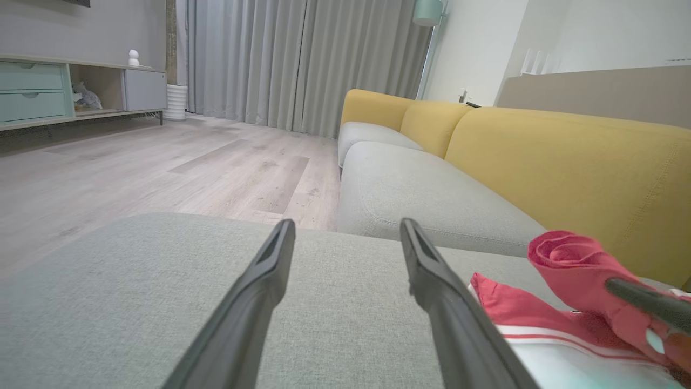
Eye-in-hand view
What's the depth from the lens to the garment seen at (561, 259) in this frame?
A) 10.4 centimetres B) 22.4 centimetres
B
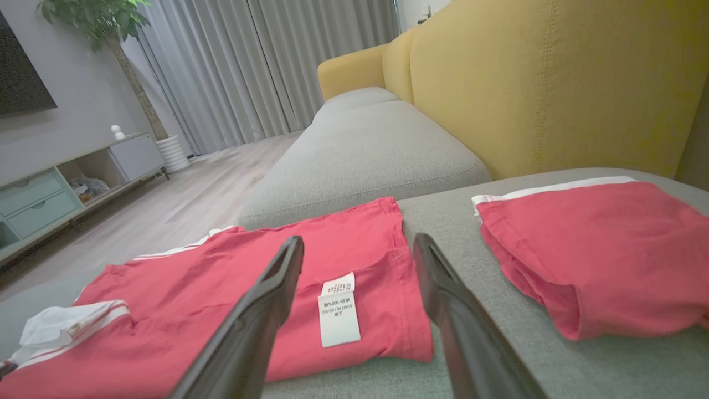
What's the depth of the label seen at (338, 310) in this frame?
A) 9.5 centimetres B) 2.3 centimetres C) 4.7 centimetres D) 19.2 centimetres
D
